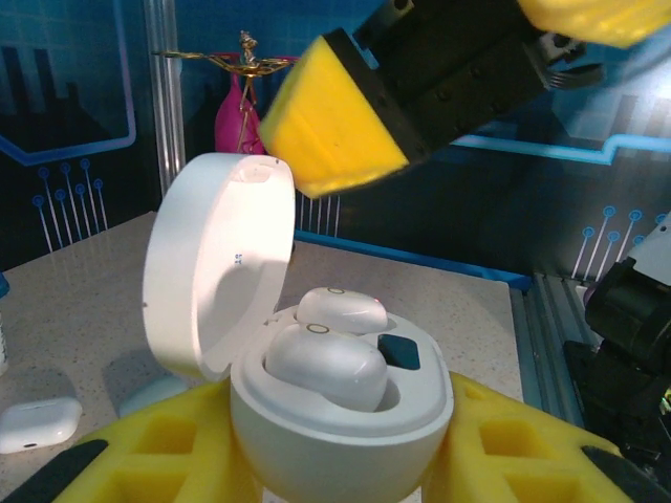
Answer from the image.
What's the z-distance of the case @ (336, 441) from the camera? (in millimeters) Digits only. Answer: 54
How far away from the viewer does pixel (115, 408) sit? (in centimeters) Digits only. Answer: 37.4
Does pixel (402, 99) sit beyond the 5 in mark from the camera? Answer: Yes.
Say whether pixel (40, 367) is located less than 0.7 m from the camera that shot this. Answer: Yes.
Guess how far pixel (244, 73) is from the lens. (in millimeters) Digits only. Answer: 539
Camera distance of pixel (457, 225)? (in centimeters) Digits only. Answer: 72.1
